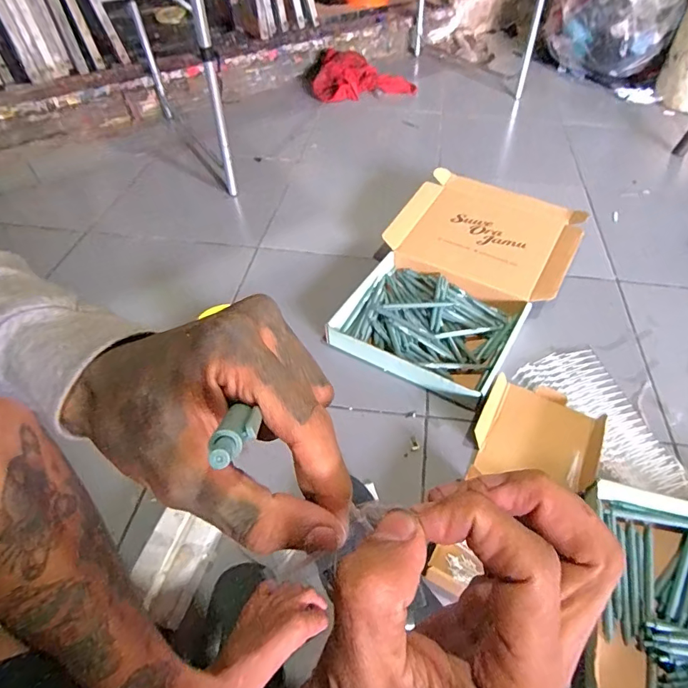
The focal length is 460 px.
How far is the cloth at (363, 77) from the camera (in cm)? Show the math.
Endpoints: (309, 92), (412, 82)
True span ≈ 36.5 cm
Span in pixels = √((412 - 309)² + (92 - 82)²) = 103 px
Distance = focal length × true span / span in pixels = 460 × 36.5 / 103 = 163.0 cm
